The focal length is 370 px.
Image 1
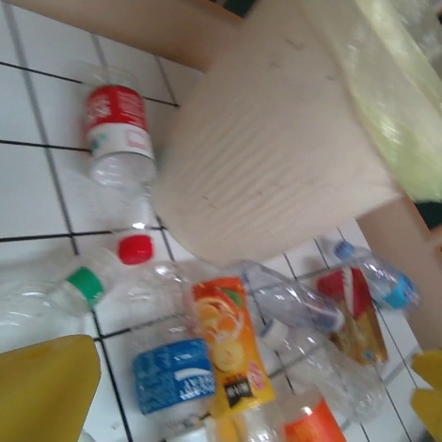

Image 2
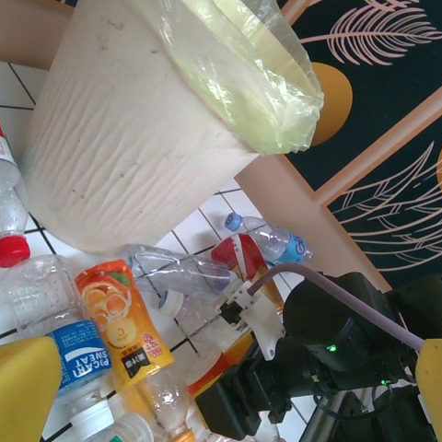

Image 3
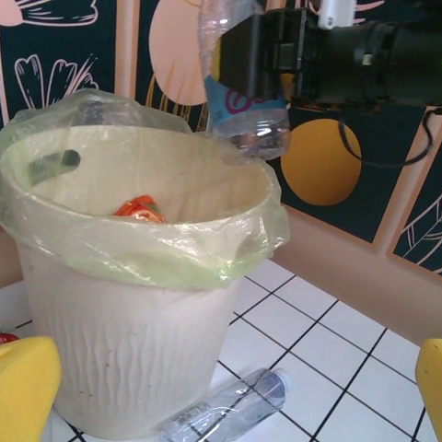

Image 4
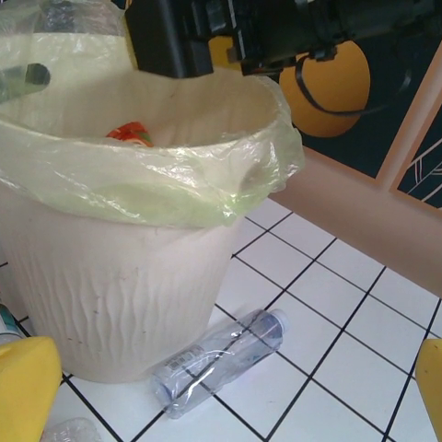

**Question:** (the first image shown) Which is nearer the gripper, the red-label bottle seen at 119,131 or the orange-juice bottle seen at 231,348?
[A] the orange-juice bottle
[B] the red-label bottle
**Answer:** A

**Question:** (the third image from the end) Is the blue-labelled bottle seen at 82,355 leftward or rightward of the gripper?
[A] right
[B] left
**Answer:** B

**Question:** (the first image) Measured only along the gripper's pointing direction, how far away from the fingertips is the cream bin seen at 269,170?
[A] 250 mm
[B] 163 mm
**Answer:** A

